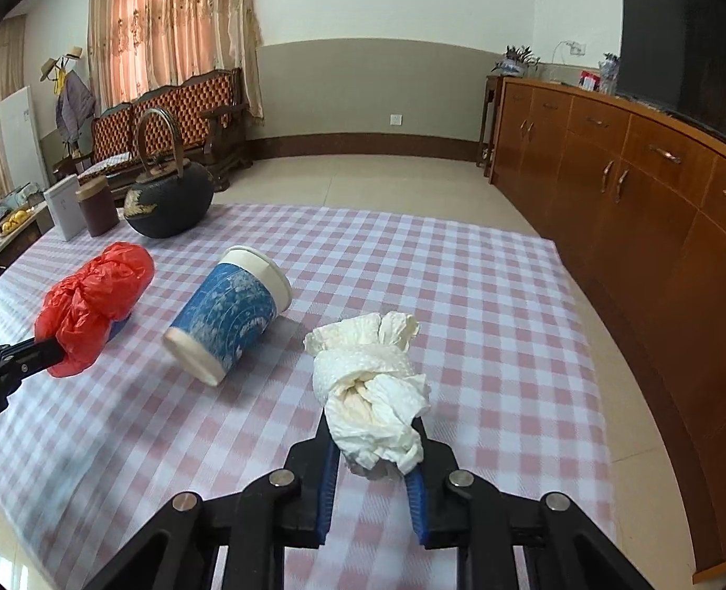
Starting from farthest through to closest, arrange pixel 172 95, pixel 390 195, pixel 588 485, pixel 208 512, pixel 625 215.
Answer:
pixel 172 95 → pixel 390 195 → pixel 625 215 → pixel 588 485 → pixel 208 512

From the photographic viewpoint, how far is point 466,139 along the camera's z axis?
2.238 m

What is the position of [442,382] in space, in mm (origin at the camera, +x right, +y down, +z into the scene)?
(54, 58, 206)

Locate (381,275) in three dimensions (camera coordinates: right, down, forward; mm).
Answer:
(18, -19, 304)

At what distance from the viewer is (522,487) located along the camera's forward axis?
14.3 cm

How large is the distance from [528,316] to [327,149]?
8.003ft

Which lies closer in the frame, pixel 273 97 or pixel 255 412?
pixel 255 412

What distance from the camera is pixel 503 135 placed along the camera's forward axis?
1674 mm

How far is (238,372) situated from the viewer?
0.215m

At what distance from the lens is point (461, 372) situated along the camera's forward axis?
21.1 centimetres

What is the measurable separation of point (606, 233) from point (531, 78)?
1.516m

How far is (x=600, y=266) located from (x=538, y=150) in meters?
0.713

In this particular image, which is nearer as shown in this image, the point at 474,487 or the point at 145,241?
the point at 474,487

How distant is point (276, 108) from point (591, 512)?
269.1 cm

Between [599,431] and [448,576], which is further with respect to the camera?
[599,431]

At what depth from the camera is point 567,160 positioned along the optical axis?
106.7 centimetres

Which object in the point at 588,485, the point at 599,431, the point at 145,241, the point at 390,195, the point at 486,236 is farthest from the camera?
the point at 390,195

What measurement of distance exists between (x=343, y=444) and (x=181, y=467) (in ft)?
0.458

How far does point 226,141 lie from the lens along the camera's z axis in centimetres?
186.3

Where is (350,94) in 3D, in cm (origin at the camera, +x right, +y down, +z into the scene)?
(-9.5, -150.5, 206.5)

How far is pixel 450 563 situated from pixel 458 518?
9.8 cm

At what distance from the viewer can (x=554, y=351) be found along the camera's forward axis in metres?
0.224

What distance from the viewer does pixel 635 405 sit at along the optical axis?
0.637m
